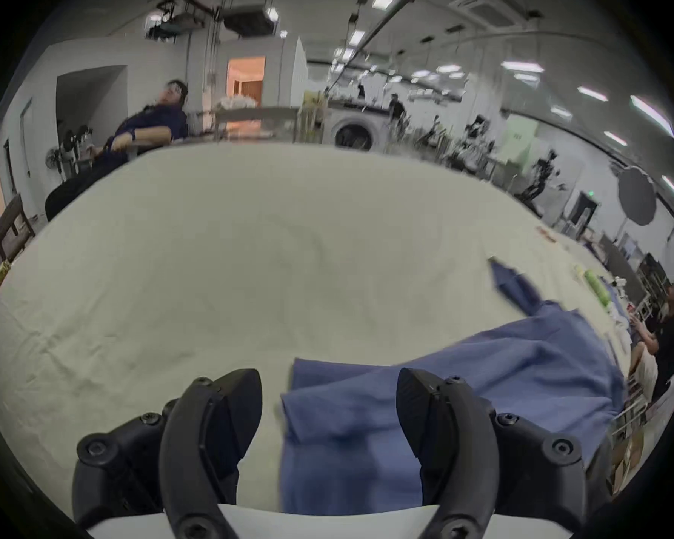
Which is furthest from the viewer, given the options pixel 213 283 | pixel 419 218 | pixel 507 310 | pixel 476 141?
pixel 476 141

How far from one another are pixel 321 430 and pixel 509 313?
11.29 inches

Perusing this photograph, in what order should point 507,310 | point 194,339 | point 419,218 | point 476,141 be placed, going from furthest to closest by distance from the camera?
point 476,141, point 419,218, point 507,310, point 194,339

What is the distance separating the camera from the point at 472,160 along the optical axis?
3.99 meters

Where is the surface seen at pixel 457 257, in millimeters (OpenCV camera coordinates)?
(197, -21, 316)

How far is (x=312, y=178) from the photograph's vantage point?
0.47m

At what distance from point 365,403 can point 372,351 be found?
4.8 cm

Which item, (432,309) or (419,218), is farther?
(419,218)

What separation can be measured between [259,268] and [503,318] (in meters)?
0.32

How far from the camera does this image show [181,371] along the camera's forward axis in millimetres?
128

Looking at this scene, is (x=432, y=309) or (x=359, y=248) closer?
(x=432, y=309)

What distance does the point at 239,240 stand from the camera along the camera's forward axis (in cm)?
25.9

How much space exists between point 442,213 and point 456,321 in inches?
12.37

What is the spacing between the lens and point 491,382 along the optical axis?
0.15 meters

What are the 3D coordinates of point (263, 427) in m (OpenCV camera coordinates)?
(-0.050, 0.109, 0.115)

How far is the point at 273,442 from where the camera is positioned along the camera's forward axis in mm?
109

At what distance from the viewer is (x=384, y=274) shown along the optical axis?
9.99 inches

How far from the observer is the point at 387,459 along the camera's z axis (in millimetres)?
103

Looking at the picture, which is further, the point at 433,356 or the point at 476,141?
the point at 476,141

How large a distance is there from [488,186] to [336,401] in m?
1.29

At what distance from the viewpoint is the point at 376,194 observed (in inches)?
17.63

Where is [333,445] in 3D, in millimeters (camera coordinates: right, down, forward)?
(-1, 119, 113)

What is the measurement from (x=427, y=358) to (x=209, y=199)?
0.41m
